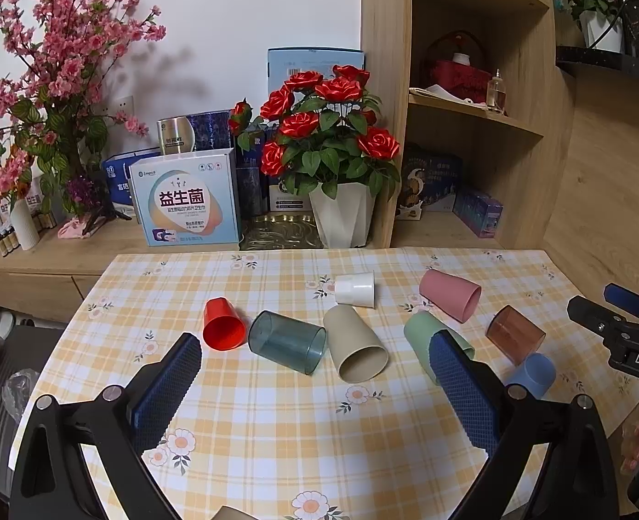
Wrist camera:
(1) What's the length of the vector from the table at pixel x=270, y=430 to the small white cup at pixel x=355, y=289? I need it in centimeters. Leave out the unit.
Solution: 25.9
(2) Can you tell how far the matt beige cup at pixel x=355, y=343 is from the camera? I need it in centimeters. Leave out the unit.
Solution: 34.4
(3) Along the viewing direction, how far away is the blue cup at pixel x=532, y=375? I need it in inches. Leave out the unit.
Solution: 9.5
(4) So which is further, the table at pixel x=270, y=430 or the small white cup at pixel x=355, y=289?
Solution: small white cup
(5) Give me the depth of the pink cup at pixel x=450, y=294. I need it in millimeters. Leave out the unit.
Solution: 450
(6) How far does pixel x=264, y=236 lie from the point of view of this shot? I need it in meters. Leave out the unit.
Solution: 0.748
